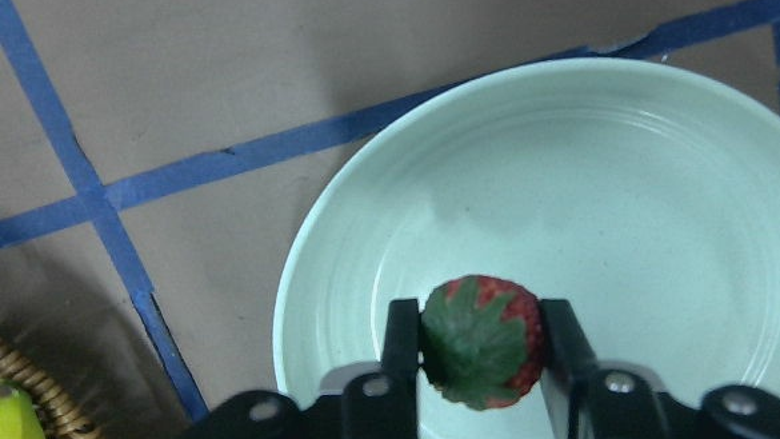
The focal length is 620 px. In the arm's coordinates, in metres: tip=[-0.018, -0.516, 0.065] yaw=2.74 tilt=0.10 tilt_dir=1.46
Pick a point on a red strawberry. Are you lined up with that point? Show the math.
Red strawberry: pixel (482, 344)
Spot straight below the gripper: (482, 334)
Offset right in the picture ≈ -0.002 m
Offset up in the picture ≈ 0.009 m
Picture right, in the arm's axes = (cos(yaw), sin(yaw)) = (cos(2.74), sin(2.74)) = (-0.920, 0.391)
Picture up, in the arm's axes = (-sin(yaw), cos(yaw)) = (-0.391, -0.920)
Move = offset right · picture right + offset up · picture up = -0.002 · (-0.920, 0.391) + 0.009 · (-0.391, -0.920) = (-0.002, -0.009) m
Goal = tip + move = (-0.018, -0.516) + (-0.002, -0.009) = (-0.020, -0.525) m
Distance to move = √((-0.002)² + (-0.009)²) = 0.009 m
Lined up (within 0.02 m)? 0.009 < 0.02, so yes
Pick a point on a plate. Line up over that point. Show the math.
Plate: pixel (635, 191)
Spot straight below the gripper: (482, 334)
Offset right in the picture ≈ 0.056 m
Offset up in the picture ≈ 0.018 m
Picture right, in the arm's axes = (cos(yaw), sin(yaw)) = (cos(2.74), sin(2.74)) = (-0.920, 0.391)
Picture up, in the arm's axes = (-sin(yaw), cos(yaw)) = (-0.391, -0.920)
Move = offset right · picture right + offset up · picture up = 0.056 · (-0.920, 0.391) + 0.018 · (-0.391, -0.920) = (-0.059, 0.005) m
Goal = tip + move = (-0.018, -0.516) + (-0.059, 0.005) = (-0.077, -0.511) m
Distance to move = √((-0.059)² + 0.005²) = 0.059 m
Lined up before the move (within 0.02 m)? 0.059 ≥ 0.02, so no
